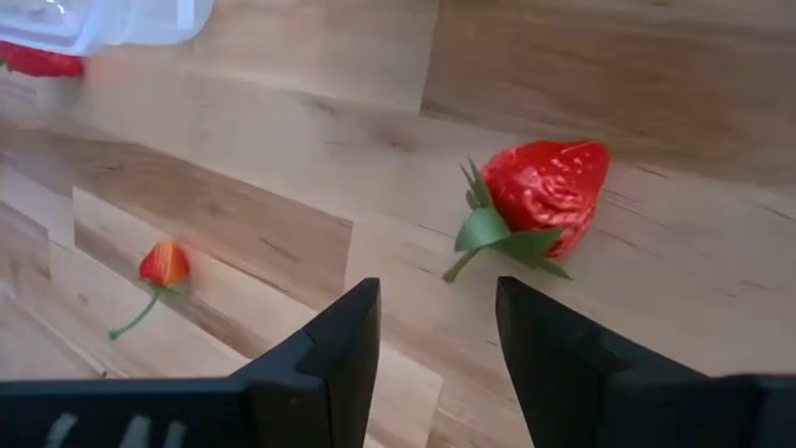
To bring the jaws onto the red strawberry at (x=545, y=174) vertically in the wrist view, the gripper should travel 33 mm up.
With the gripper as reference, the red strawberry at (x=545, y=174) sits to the right.
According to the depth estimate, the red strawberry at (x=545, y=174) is 97 mm from the camera.
